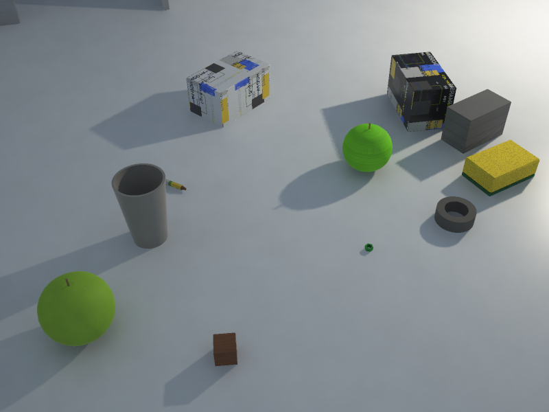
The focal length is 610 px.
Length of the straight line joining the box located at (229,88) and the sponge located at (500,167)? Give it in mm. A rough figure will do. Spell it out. four hundred thirty-four millimetres
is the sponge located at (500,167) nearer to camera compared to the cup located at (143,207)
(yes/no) no
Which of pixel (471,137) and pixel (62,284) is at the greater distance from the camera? pixel (471,137)
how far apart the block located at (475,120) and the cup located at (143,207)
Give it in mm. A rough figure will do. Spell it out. five hundred eleven millimetres
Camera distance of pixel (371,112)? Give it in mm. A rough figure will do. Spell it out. one thousand thirty-eight millimetres
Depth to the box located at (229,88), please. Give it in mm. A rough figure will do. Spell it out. nine hundred eighty millimetres
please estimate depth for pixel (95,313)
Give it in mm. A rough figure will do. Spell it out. six hundred fifty-two millimetres
